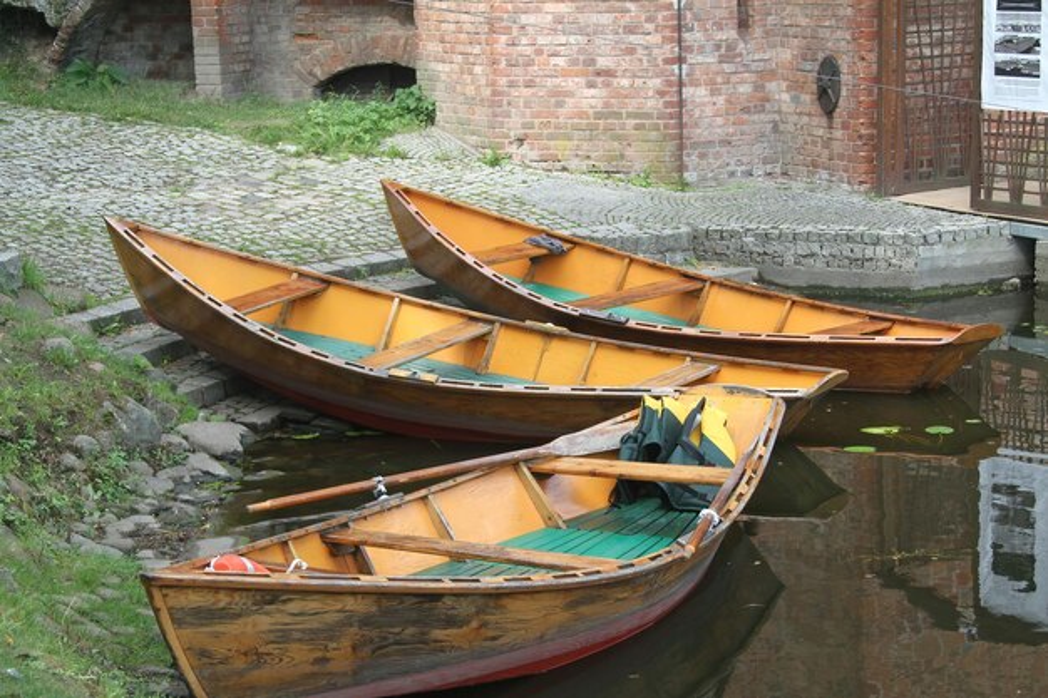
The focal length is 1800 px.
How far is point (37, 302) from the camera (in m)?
11.81
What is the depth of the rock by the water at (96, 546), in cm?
893.0
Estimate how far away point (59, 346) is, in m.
10.77
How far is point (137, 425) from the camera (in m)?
10.51
